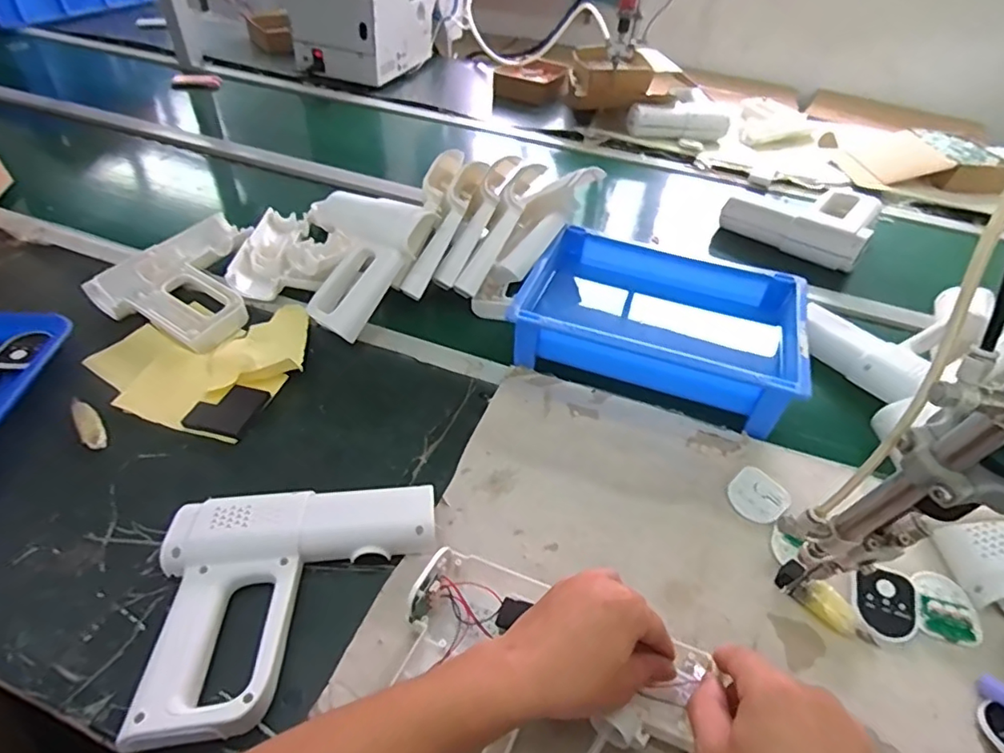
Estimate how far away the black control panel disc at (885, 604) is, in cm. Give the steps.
Edges: (885, 567), (885, 641)
Actual size ≈ 5.9 cm
Size in the image = 641 - 567 = 74 px
Focal length ≈ 560 px
Depth = focal length × actual size / size in the image = 560 × 5.9 / 74 = 44.6 cm
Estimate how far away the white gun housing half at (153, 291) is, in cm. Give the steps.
Edges: (99, 309), (246, 235)
Actual size ≈ 20.5 cm
Size in the image = √((246 - 99)² + (309 - 235)²) = 165 px
Depth = focal length × actual size / size in the image = 560 × 20.5 / 165 = 69.6 cm
